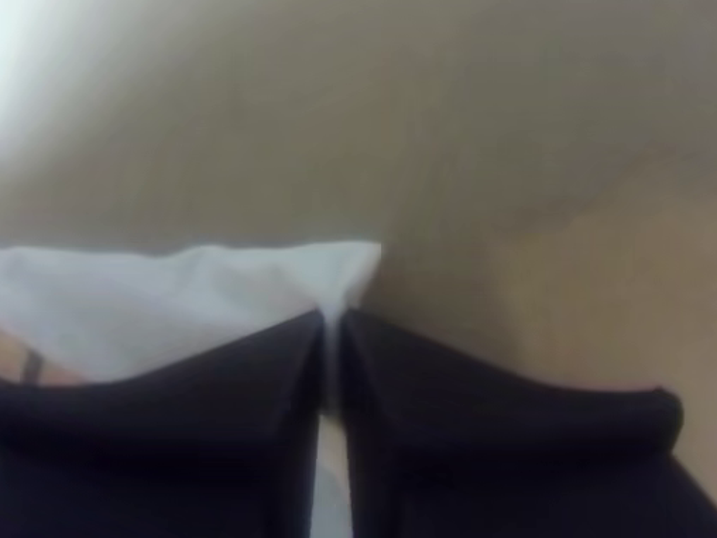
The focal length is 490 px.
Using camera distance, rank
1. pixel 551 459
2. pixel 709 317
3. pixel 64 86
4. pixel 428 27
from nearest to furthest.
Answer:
pixel 551 459 < pixel 709 317 < pixel 428 27 < pixel 64 86

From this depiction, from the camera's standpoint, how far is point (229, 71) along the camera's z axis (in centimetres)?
15.2

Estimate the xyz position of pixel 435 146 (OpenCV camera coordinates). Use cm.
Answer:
(2.0, -3.2, 12.3)

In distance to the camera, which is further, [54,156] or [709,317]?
[54,156]

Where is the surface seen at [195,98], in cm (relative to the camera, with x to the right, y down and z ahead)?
(-5.9, -6.0, 15.9)

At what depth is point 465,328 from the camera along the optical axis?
4.84 inches

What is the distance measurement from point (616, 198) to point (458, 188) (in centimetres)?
4.1

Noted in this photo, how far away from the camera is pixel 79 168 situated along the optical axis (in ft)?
0.636

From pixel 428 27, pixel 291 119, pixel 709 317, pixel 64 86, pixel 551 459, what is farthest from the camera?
pixel 64 86

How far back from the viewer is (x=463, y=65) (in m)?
0.117

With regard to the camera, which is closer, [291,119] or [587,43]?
[587,43]

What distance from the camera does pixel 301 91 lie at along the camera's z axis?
0.457ft

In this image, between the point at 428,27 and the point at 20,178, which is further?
the point at 20,178

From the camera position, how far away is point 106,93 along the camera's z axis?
0.602ft

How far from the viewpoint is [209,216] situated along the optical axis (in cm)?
15.8

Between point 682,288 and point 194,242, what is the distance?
148 mm

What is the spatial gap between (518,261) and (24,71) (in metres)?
0.288

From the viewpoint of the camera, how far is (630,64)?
98mm

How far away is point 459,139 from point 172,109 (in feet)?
0.355

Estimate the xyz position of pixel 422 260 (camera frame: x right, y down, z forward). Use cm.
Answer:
(1.7, -0.2, 12.7)

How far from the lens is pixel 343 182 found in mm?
135

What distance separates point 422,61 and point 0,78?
11.53 inches

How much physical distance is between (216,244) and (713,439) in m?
0.160
